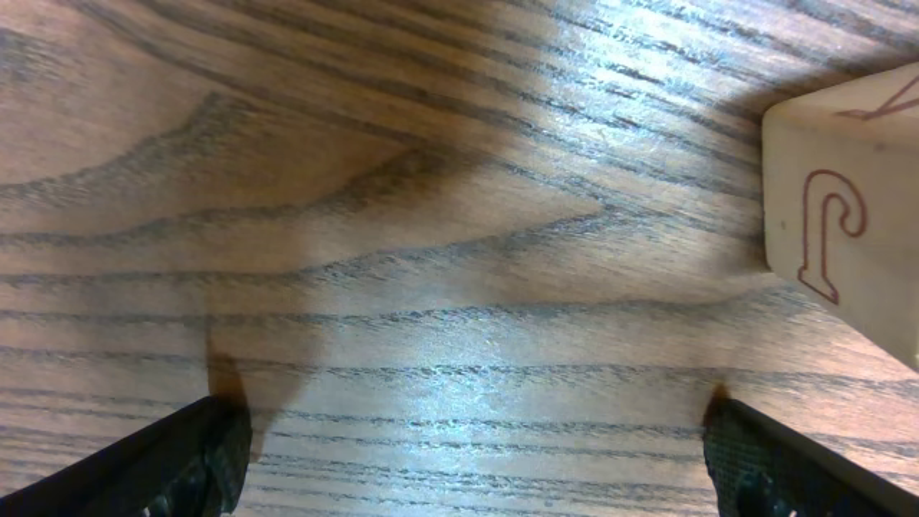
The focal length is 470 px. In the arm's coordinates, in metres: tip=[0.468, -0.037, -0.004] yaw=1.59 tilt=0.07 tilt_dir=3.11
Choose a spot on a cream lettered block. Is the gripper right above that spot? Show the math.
Cream lettered block: pixel (840, 134)
Where the gripper would land: (456, 421)
Offset right in the picture ≈ 0.046 m
Offset up in the picture ≈ 0.060 m
Picture right, in the arm's axes = (cos(yaw), sin(yaw)) = (cos(1.59), sin(1.59)) = (-0.019, 1.000)
Picture up, in the arm's axes = (-sin(yaw), cos(yaw)) = (-1.000, -0.019)
Move = offset right × picture right + offset up × picture up = 0.046 × (-0.019, 1.000) + 0.060 × (-1.000, -0.019) = (-0.061, 0.045) m
Target = tip + move = (0.468, -0.037) + (-0.061, 0.045) = (0.407, 0.008) m
Distance to move = √((-0.061)² + 0.045²) = 0.076 m
Lined up (within 0.02 m)? 0.076 ≥ 0.02, so no
